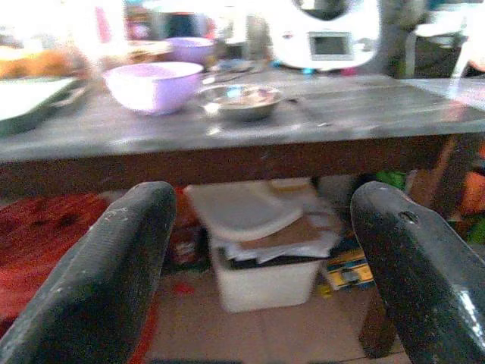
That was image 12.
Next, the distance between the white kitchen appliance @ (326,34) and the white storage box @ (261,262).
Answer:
63.2 centimetres
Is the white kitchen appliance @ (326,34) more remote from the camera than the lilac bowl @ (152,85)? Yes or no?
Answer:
Yes
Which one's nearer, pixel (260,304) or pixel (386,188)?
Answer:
Pixel (386,188)
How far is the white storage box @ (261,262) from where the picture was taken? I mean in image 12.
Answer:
86.7 centimetres
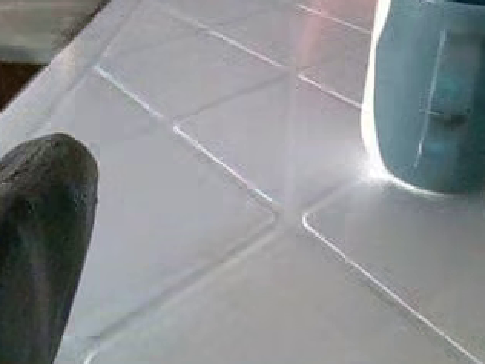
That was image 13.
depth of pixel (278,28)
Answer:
48.4 centimetres
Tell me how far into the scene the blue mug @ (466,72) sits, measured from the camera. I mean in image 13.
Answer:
23.5 centimetres
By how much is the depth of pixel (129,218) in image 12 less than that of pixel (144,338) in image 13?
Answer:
13.8 centimetres
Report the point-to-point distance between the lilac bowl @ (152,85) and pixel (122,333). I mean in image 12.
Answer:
41.5 centimetres
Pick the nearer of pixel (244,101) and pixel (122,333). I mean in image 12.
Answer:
Pixel (122,333)
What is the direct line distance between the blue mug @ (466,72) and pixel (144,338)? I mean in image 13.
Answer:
15.2 centimetres
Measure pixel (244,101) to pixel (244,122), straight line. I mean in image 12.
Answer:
8.5 centimetres
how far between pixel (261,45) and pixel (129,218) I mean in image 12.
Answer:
101.2 centimetres
